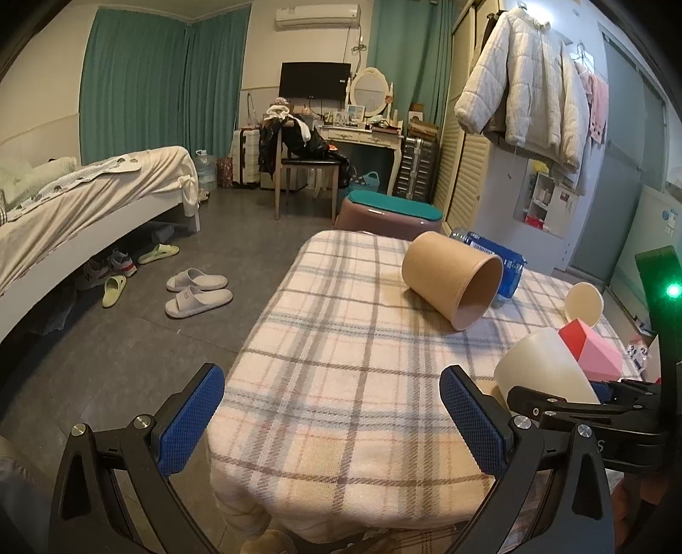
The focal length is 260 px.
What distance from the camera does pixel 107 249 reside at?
1033 millimetres

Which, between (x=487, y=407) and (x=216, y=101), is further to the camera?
(x=216, y=101)

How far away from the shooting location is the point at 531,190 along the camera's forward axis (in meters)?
2.34

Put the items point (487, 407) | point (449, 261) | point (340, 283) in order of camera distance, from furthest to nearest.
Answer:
point (340, 283) → point (449, 261) → point (487, 407)

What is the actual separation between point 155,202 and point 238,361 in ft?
4.52

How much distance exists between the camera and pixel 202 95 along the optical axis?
2.32 m

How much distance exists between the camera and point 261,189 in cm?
253.9

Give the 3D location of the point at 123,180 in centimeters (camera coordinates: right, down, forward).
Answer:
(-97.3, -52.2, 86.1)

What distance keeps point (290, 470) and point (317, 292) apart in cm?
18.6

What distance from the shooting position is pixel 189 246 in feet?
4.63

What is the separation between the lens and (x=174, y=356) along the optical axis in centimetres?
77.4

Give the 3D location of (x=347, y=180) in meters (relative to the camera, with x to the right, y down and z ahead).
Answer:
(0.109, -0.760, 1.688)

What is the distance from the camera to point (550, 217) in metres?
1.91

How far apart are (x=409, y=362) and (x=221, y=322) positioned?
0.88 m

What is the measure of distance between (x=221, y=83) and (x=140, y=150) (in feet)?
4.11

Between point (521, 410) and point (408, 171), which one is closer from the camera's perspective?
point (521, 410)

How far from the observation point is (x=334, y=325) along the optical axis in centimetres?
24.5
